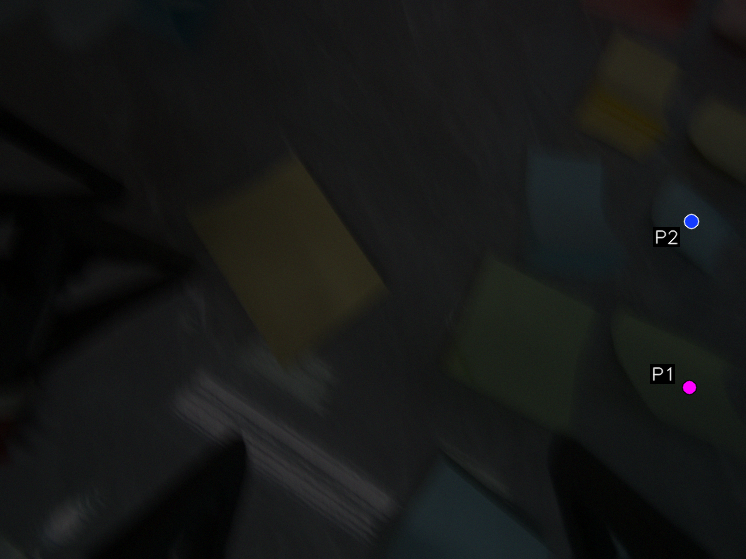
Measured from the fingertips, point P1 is 0.210m away.
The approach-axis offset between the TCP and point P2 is 0.149m.
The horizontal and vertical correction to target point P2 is 0.201m right and 0.020m up.
